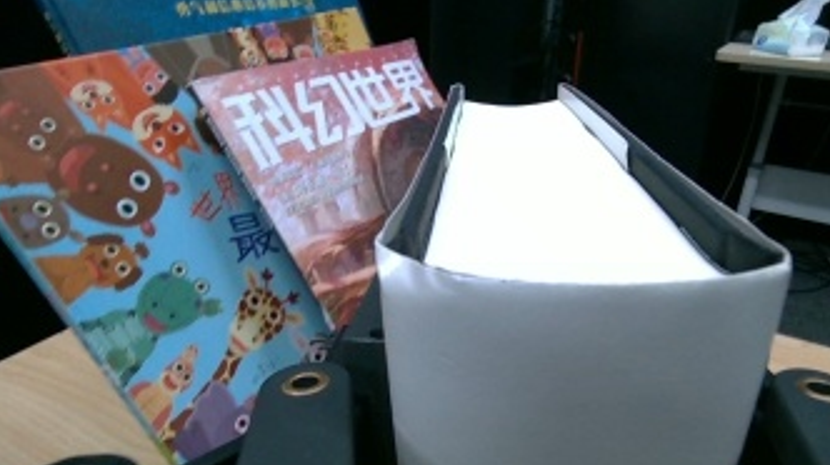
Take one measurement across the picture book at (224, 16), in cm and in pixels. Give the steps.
Real size ≈ 19.9 cm
Endpoints: (46, 16), (361, 16)
Apparent size = 361 - 46 = 315 px
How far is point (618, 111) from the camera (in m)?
1.849
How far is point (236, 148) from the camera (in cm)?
28.1
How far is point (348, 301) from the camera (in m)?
0.308
